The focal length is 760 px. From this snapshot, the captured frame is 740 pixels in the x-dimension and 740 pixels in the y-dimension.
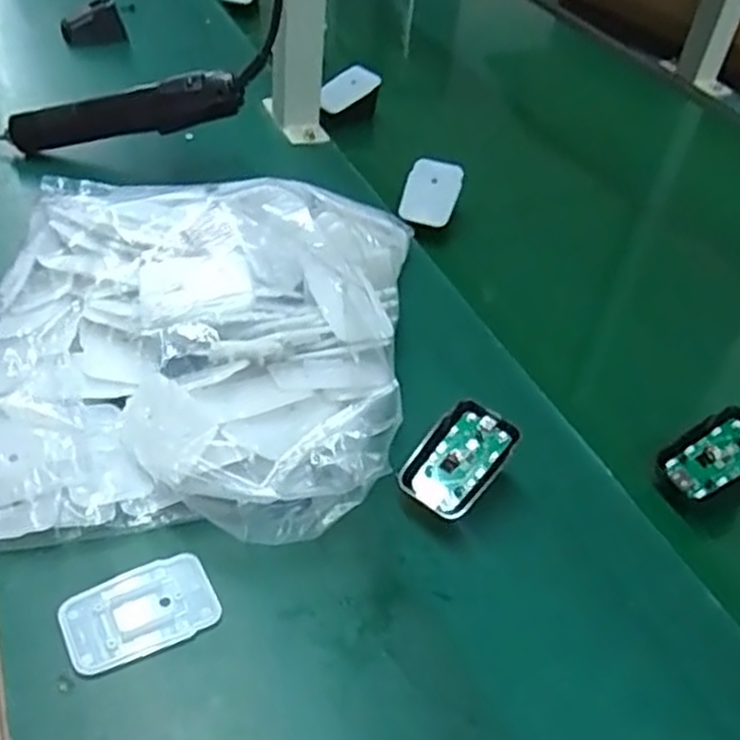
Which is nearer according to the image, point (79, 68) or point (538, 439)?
point (538, 439)

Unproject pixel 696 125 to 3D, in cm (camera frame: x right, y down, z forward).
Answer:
(43.0, -32.2, 100.6)

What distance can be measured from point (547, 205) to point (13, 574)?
959mm

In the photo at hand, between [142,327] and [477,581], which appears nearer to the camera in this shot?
[477,581]

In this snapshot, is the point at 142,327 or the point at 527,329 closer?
the point at 142,327

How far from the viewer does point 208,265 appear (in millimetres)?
484

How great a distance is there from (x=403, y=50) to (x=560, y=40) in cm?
63.1

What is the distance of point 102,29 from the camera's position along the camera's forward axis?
0.847 meters

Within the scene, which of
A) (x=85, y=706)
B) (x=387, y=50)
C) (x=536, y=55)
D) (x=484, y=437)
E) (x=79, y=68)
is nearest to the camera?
(x=85, y=706)

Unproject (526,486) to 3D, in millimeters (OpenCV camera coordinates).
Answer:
(94, 70, 462)

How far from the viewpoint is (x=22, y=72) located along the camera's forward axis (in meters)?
0.810

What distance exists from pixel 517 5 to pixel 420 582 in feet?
4.705

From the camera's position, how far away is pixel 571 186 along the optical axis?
1127mm

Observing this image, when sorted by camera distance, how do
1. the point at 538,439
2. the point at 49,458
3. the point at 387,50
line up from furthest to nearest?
the point at 387,50 > the point at 538,439 > the point at 49,458

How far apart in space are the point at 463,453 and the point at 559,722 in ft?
0.482

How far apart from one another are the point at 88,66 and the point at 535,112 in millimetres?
616

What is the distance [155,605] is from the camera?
0.375 metres

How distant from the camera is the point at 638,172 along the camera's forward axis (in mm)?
1070

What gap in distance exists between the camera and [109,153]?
68.2 cm

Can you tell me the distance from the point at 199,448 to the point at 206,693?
11.7cm

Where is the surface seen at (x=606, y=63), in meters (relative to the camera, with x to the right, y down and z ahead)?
(0.319, -0.414, 1.033)

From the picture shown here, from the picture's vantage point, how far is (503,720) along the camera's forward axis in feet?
1.154

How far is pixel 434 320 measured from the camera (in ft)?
1.920
